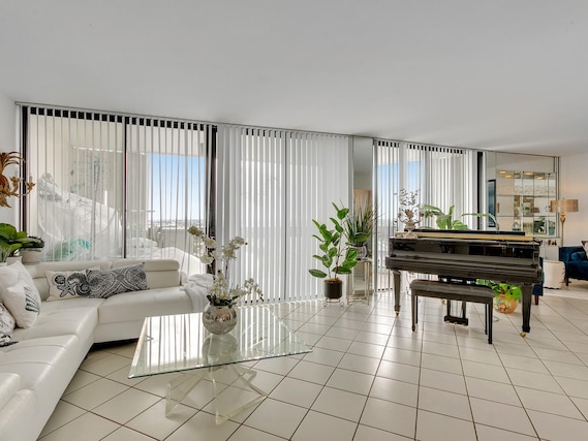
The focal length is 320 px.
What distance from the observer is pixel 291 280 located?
4.84 metres

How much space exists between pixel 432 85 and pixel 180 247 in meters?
3.45

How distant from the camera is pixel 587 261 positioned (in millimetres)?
5729

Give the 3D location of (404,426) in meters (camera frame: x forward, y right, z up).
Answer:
(1.94, 0.66, -1.23)

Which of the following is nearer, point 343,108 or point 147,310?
point 147,310

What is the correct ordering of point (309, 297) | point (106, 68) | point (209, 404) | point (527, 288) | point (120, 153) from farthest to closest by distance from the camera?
point (309, 297), point (120, 153), point (527, 288), point (106, 68), point (209, 404)

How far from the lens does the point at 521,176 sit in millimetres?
6524

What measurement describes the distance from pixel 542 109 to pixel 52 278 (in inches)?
222

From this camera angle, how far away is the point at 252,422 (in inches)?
76.9

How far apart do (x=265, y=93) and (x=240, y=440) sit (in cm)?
296

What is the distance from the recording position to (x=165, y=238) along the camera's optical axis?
13.6 feet

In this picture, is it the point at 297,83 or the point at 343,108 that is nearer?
the point at 297,83

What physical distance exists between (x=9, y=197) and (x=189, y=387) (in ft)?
10.1

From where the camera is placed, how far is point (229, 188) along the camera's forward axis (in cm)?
448

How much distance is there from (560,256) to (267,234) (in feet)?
17.9

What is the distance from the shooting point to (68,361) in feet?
6.85

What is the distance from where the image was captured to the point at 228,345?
7.10 ft

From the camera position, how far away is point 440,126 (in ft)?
14.8

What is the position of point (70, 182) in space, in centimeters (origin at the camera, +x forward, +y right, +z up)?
(379, -267, 46)

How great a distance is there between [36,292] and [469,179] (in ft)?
21.6

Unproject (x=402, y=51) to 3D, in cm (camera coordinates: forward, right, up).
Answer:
(248, 83, 129)

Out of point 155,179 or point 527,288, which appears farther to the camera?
point 155,179

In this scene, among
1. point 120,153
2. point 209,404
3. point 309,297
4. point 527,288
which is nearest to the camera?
point 209,404
